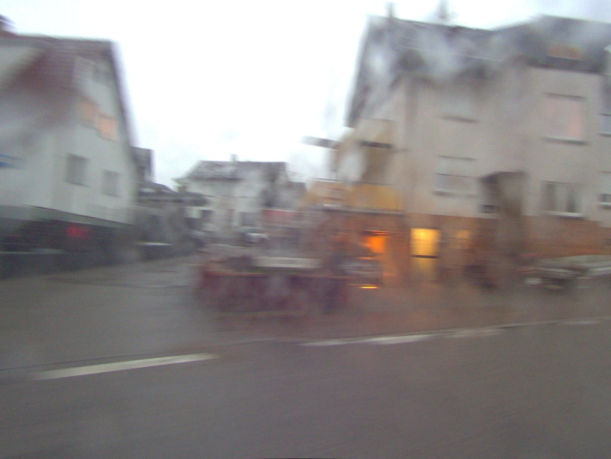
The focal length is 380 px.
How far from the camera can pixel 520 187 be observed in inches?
527

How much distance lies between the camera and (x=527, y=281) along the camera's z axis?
1020 cm

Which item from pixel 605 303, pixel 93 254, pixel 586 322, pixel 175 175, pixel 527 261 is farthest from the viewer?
pixel 175 175

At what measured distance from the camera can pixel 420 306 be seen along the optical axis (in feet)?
27.2

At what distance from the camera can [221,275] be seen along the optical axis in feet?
21.7

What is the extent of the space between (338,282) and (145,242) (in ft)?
35.6

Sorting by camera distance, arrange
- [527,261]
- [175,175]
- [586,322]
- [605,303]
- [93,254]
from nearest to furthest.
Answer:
[586,322] → [605,303] → [527,261] → [93,254] → [175,175]

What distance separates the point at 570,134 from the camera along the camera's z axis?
13632 millimetres

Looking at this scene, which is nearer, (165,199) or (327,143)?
(327,143)

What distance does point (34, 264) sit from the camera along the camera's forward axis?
32.6ft

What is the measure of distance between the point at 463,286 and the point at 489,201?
4.24 m

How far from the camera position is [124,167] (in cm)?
1852

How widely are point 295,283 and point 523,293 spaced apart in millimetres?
7014

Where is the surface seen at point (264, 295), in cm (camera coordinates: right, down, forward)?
(-74, 116, 687)

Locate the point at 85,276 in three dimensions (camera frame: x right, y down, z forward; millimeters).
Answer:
(-5914, 1211, 10046)

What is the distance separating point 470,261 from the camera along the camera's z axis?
14216 mm

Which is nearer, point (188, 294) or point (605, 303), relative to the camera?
point (188, 294)

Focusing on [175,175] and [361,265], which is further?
[175,175]

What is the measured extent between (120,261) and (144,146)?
4022 centimetres

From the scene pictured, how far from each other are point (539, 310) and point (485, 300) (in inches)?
59.2

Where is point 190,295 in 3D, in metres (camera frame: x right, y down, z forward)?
(-2.40, 1.32, 7.84)

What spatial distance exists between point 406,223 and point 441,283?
97.7 inches

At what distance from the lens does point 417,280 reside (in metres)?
14.0
